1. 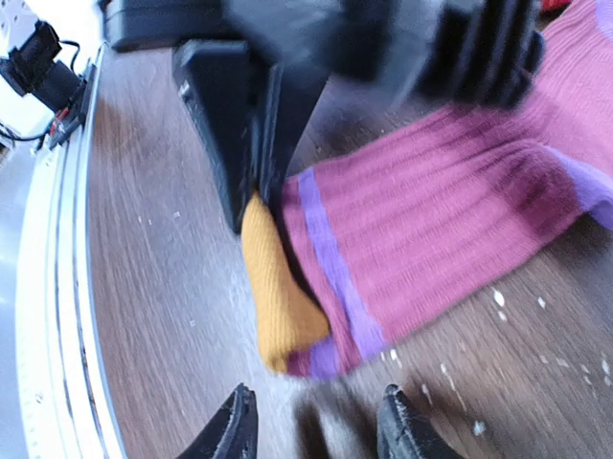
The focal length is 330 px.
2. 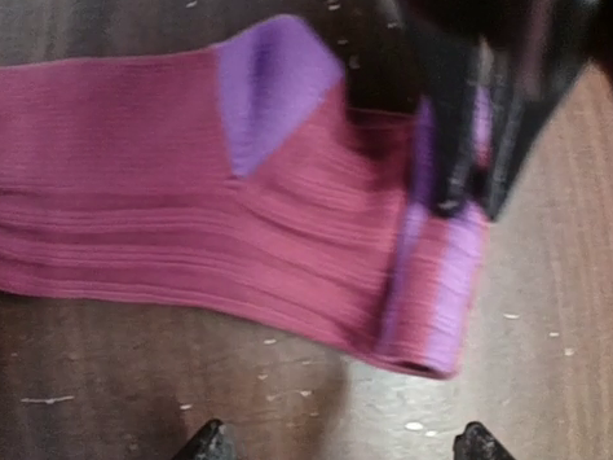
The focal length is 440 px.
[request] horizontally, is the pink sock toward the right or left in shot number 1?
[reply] Right
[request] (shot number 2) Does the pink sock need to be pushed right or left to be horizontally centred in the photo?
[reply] Right
